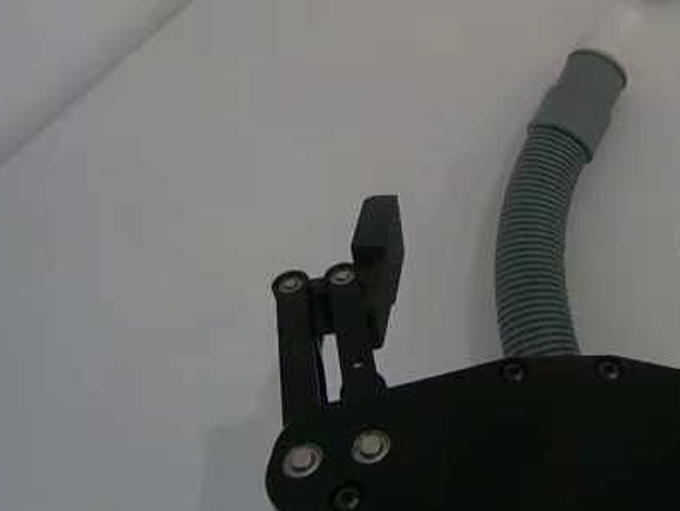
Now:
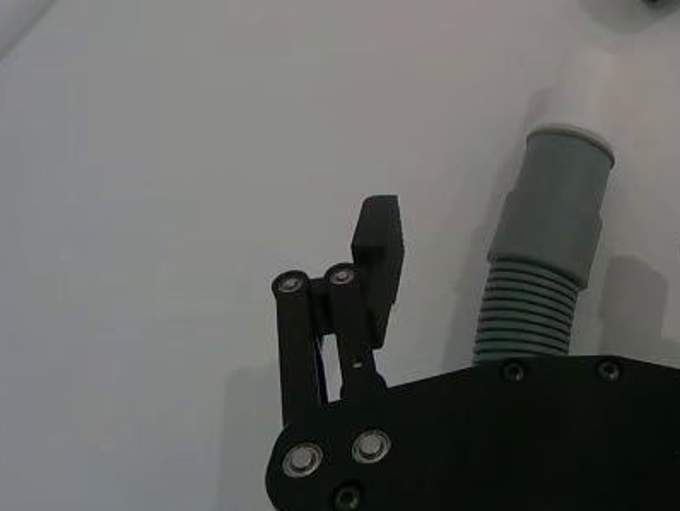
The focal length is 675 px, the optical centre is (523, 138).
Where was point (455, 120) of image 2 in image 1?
[525, 44]
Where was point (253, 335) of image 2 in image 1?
[378, 154]
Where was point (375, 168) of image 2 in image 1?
[467, 67]
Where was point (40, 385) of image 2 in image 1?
[247, 165]
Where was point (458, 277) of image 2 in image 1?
[513, 137]
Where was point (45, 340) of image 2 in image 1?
[251, 142]
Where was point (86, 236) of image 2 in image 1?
[280, 87]
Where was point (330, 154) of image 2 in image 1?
[439, 56]
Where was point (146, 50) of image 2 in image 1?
out of view
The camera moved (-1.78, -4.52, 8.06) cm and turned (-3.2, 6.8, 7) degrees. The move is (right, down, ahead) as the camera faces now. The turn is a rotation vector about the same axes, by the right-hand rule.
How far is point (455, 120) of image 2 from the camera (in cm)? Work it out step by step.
In image 1: (525, 44)
Lens distortion: small
Corrected for the turn = (525, 44) rotated by (3.2, -6.8, -7) degrees = (430, 10)
Parallax in y = 10 - 120 = -110 px
Pixels from centre = 10 - 138 = -128 px
Depth = (focal length × move down - pixels from centre × move ahead) / parallax = (675 × (-4.52) - (-128) × 8.06) / (-110) = (-3051 - (-1031.68)) / (-110) = -2019.32 / (-110) = 18.4 cm
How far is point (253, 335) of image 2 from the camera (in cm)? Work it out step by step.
In image 1: (378, 154)
Lens distortion: small
Corrected for the turn = (378, 154) rotated by (3.2, -6.8, -7) degrees = (293, 139)
Parallax in y = 139 - 335 = -196 px
Pixels from centre = 139 - 138 = 1 px
Depth = (focal length × move down - pixels from centre × move ahead) / parallax = (675 × (-4.52) - 1 × 8.06) / (-196) = (-3051 - 8.06) / (-196) = -3059.06 / (-196) = 15.6 cm
